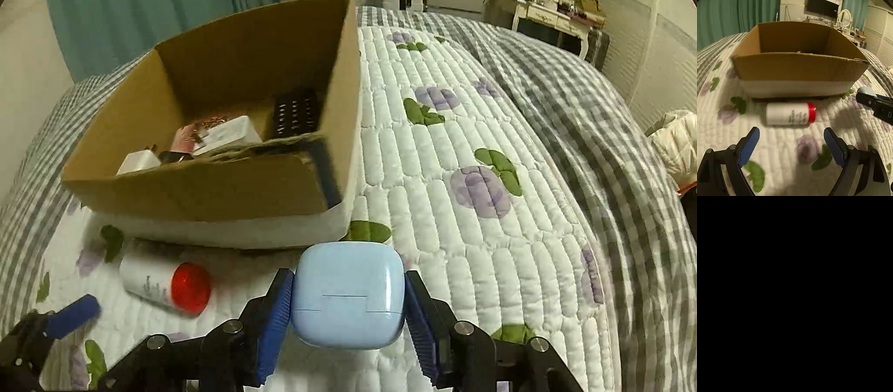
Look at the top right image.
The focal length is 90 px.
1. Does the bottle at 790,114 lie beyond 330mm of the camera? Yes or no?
no
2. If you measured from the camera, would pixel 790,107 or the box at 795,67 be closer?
the box at 795,67
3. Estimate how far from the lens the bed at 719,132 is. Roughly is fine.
~104mm
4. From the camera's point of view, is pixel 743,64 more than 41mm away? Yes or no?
yes
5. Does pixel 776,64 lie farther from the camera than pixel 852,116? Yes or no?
no
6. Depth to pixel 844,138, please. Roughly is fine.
~145mm
